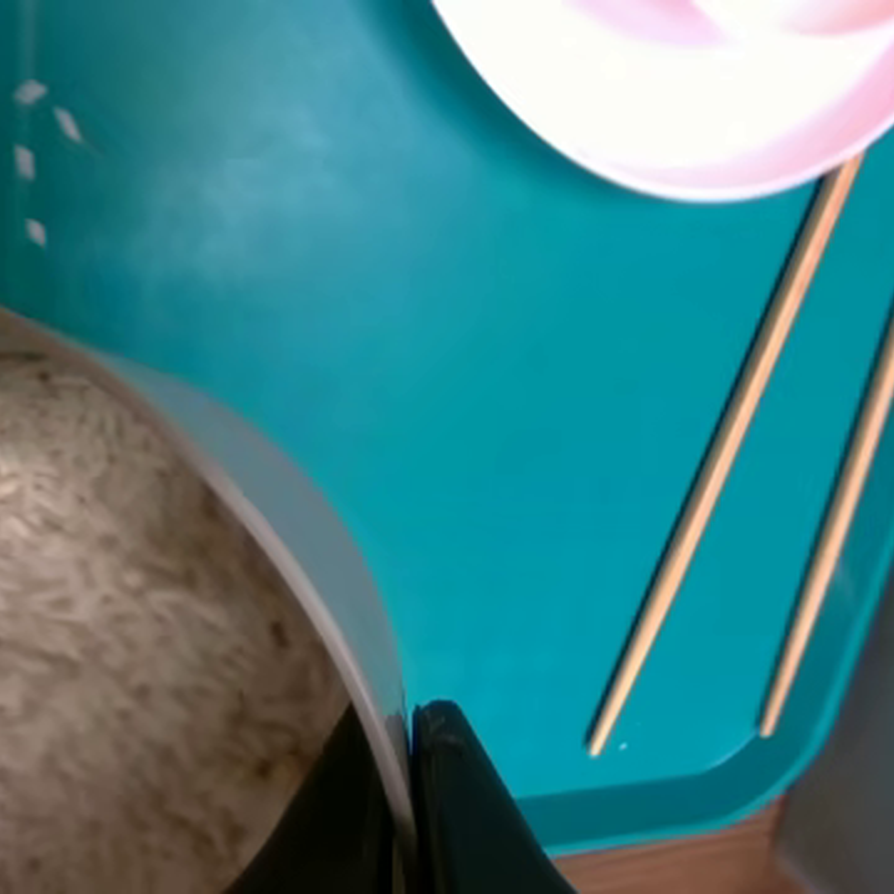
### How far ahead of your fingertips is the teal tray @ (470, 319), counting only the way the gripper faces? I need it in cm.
14.2

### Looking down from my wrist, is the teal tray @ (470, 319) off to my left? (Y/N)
N

